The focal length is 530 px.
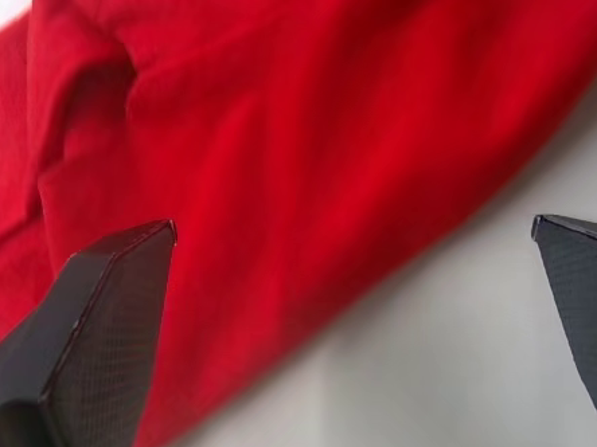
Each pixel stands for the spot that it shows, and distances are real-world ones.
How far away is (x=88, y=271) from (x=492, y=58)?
76 mm

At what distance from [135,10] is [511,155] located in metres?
0.11

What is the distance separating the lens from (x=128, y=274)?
0.254ft

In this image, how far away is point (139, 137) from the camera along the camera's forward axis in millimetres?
142

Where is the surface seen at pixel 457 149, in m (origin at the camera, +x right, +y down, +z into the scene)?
(0.028, -0.013, 0.093)

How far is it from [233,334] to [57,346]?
2.54 inches

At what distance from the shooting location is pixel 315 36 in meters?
0.11

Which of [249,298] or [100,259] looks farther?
[249,298]

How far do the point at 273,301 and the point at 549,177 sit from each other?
2.36 inches

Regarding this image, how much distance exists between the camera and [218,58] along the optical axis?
13.0 cm

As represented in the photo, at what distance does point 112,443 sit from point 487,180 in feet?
0.24

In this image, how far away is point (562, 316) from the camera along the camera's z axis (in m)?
0.09

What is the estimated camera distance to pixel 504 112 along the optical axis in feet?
0.30

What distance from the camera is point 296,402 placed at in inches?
4.81

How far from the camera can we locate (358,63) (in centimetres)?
10.5

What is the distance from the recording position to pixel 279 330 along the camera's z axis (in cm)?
11.7

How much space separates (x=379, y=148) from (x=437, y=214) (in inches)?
0.65

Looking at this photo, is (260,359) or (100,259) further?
(260,359)

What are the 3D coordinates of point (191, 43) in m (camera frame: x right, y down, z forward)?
(-0.028, -0.047, 0.136)

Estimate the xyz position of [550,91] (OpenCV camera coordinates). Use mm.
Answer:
(44, -23, 90)
